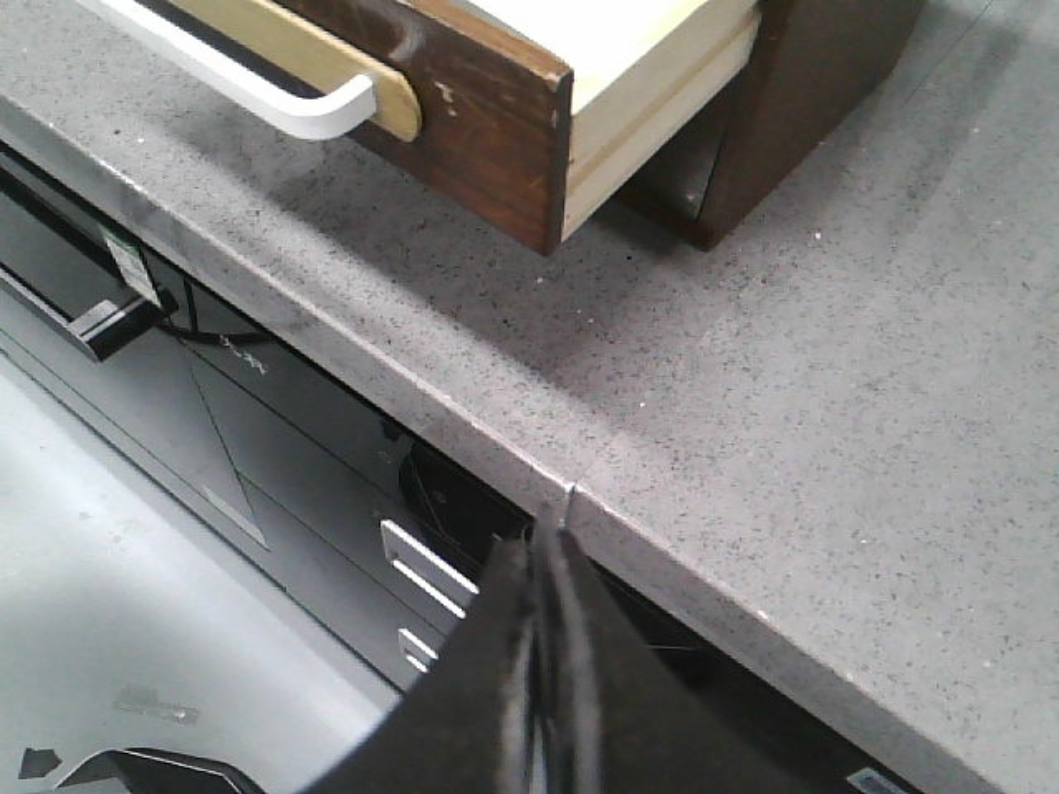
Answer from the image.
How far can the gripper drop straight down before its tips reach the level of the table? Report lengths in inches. about 8.3 inches
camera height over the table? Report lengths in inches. about 12.7 inches
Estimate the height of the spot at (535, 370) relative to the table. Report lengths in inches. about 0.0 inches
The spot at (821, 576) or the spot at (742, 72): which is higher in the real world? the spot at (742, 72)
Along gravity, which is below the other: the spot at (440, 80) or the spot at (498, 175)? the spot at (498, 175)
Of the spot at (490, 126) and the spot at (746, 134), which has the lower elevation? the spot at (746, 134)
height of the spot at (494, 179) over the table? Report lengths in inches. about 4.9 inches
